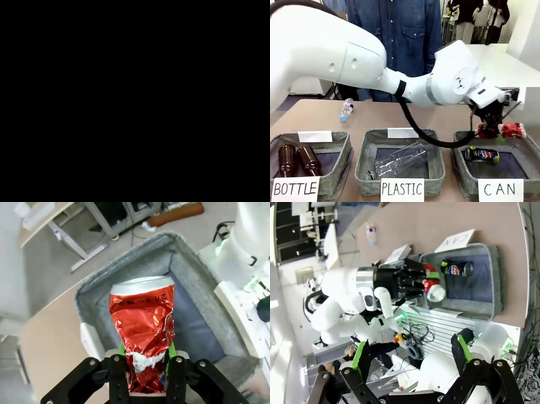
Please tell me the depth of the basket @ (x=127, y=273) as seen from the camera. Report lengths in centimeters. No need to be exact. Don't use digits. Thirty centimetres.
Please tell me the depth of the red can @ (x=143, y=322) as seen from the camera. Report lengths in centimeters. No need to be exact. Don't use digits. Ten centimetres.
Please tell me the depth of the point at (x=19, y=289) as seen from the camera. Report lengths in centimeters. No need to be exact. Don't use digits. One hundred fifty-six centimetres.
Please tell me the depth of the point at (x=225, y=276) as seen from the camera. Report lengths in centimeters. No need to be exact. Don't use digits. Forty centimetres.
